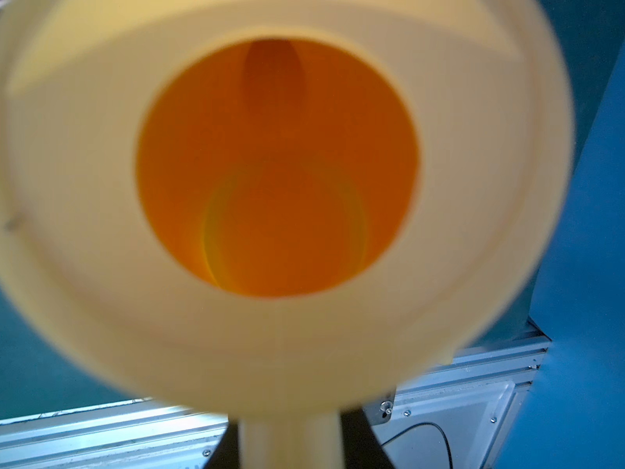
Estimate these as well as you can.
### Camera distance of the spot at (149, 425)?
28.5 centimeters

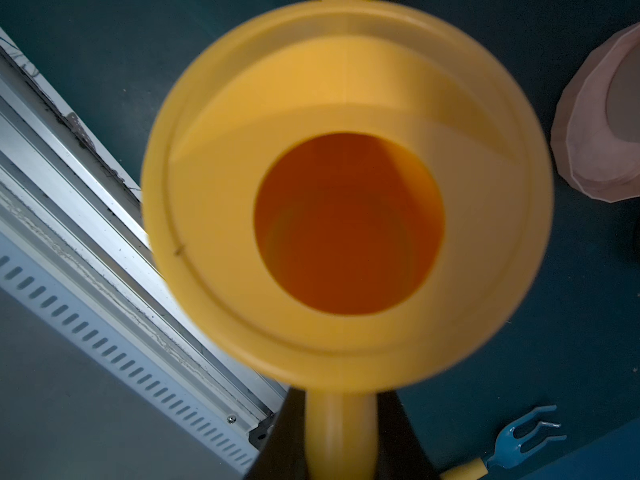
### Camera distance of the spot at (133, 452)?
33.4 centimeters

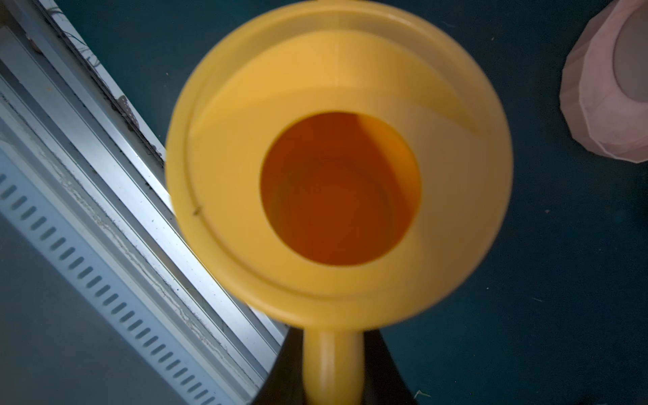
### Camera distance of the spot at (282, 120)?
6.3 centimeters

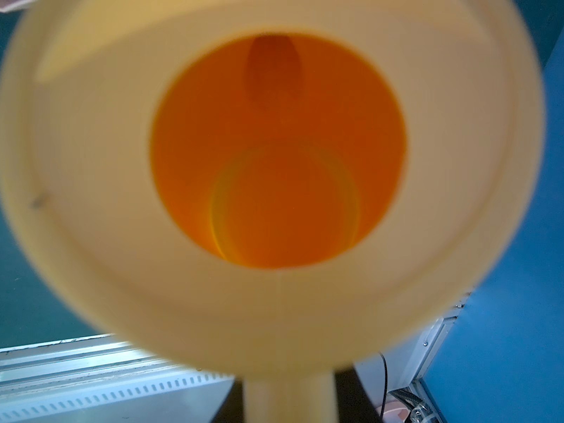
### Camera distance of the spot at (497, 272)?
36.5 centimeters

